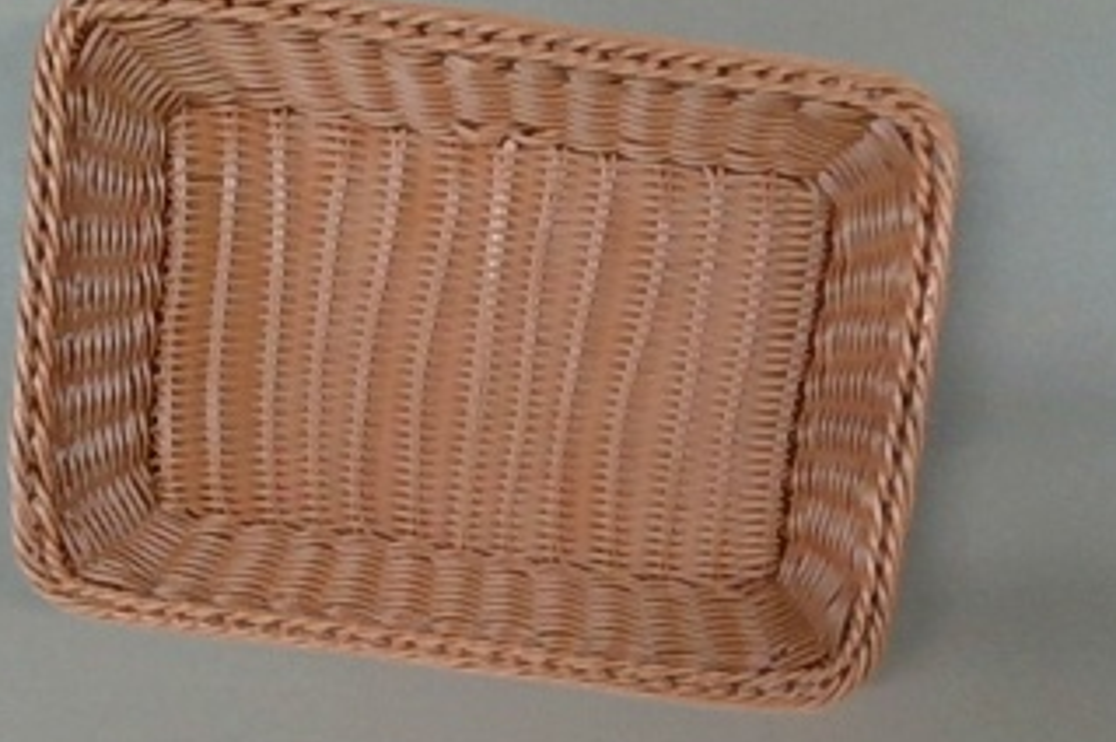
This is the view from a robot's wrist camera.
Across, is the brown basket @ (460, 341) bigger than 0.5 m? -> Nope.
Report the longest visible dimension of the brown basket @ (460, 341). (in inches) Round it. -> ~14 in.
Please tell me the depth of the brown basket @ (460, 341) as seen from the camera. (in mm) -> ~573 mm.
